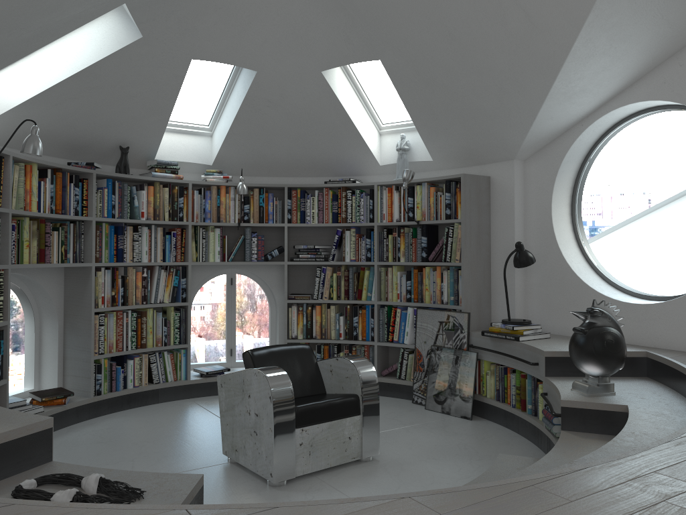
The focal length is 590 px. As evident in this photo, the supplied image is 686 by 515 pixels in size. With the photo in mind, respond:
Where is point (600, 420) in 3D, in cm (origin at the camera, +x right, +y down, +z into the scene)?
(144, 101, 332)

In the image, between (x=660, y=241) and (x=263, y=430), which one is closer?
(x=263, y=430)

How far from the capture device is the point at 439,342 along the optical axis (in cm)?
525

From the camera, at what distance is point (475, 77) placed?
4.44m

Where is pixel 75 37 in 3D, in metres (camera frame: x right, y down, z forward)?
(-1.90, -1.43, 4.21)

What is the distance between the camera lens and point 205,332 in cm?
3094

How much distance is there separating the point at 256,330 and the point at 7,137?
28676mm

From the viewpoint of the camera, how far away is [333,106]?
17.8 feet

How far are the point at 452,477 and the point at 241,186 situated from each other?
125 inches

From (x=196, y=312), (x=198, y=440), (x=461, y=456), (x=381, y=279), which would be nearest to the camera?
(x=461, y=456)

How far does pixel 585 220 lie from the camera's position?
33.4 metres

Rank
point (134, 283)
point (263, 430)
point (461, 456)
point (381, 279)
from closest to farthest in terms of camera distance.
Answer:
point (263, 430), point (461, 456), point (134, 283), point (381, 279)

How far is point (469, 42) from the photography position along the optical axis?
4.15 m

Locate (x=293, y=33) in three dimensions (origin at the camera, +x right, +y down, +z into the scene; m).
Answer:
(-0.40, -1.66, 4.79)

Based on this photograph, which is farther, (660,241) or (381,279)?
(660,241)

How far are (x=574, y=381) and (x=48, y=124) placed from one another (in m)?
4.18

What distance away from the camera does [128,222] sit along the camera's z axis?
5211mm

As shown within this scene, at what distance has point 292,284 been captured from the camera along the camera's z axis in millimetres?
6202

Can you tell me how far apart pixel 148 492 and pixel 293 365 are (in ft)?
6.82

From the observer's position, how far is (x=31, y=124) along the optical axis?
4.45 meters

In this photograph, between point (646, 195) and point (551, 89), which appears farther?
point (646, 195)

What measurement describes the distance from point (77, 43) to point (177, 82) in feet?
2.88

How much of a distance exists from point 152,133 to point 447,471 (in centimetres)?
373
